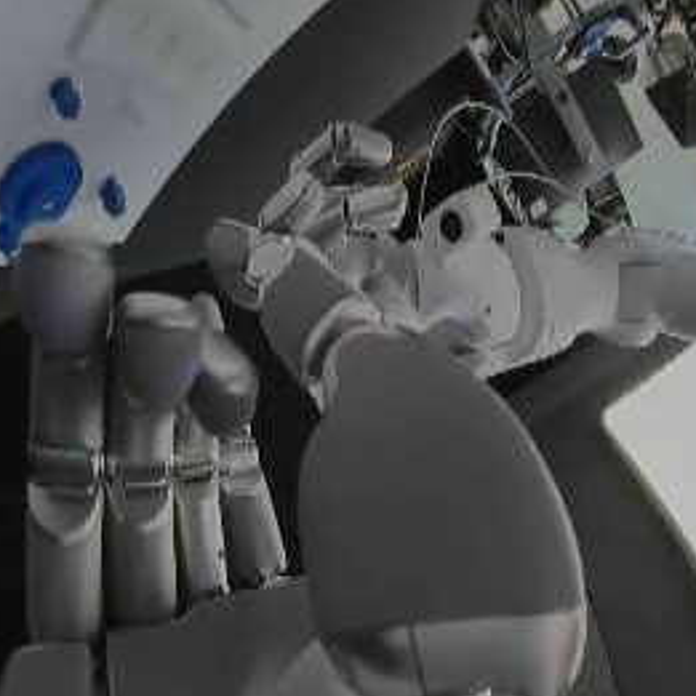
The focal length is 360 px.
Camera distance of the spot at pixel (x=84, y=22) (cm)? Estimated at 11.7 cm.
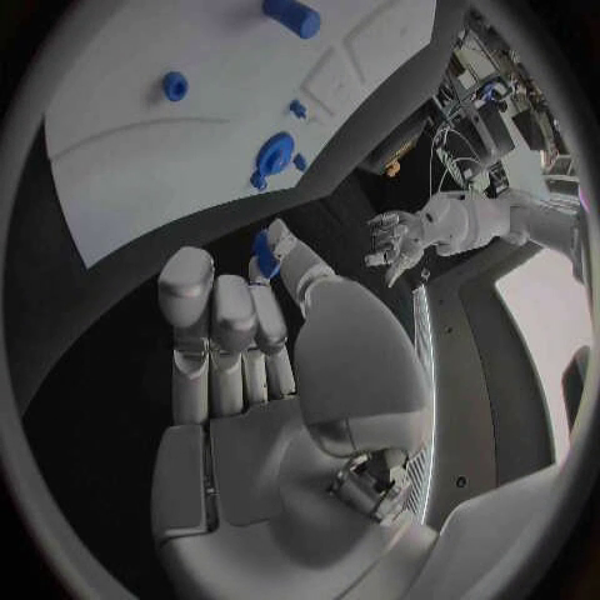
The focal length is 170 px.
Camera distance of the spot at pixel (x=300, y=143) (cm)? Estimated at 22.4 cm.
